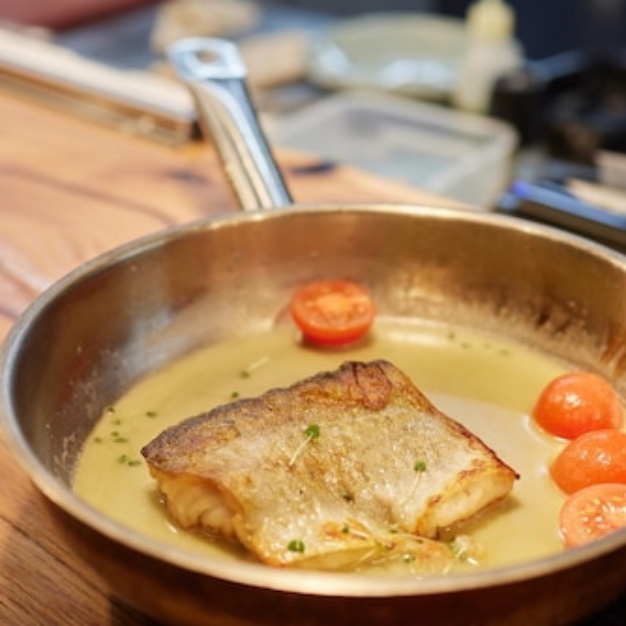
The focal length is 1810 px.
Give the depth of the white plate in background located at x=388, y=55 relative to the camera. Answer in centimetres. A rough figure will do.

It's roughly 217 centimetres from the lens.

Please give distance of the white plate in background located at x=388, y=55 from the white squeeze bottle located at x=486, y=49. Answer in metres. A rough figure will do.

0.22 metres or so.

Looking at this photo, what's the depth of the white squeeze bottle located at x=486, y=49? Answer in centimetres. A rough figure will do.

The white squeeze bottle located at x=486, y=49 sits about 198 centimetres away.

